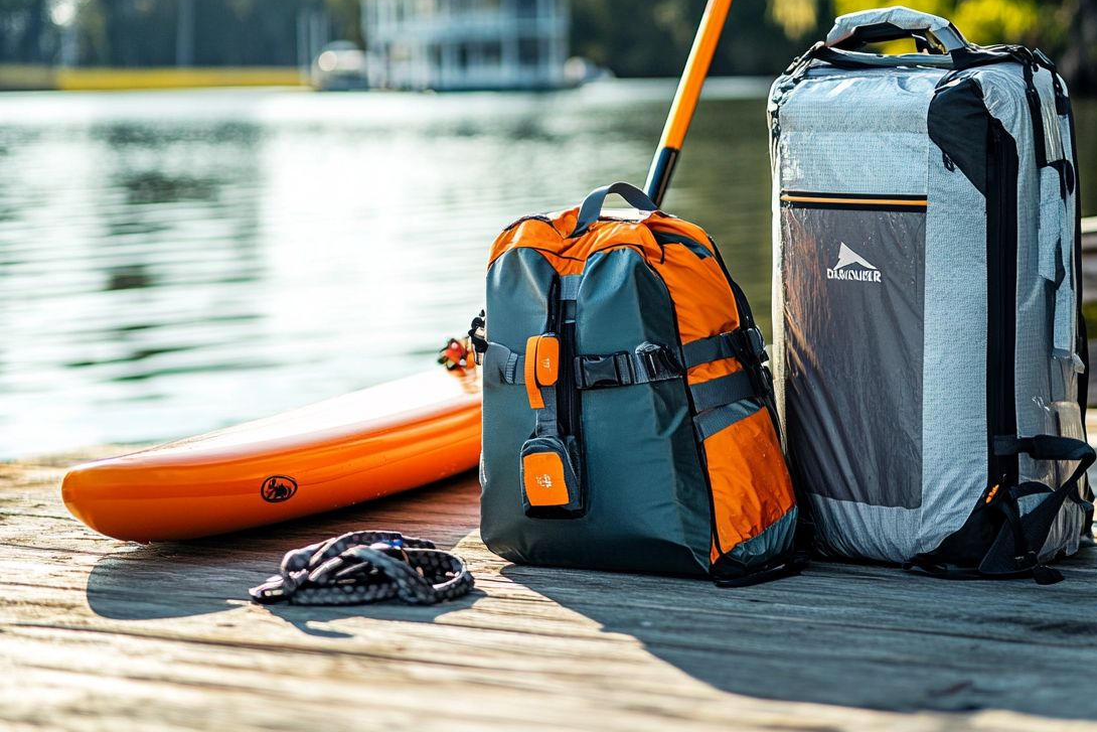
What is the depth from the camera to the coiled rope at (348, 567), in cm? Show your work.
Edge pixels: (252, 588), (473, 587)
Physical size across the line of sight ≈ 37.9 cm
Apparent size = √((473 - 252)² + (588 - 587)²) = 221 px
Focal length ≈ 1470 px
Distance = focal length × physical size / apparent size = 1470 × 37.9 / 221 = 252.1 cm
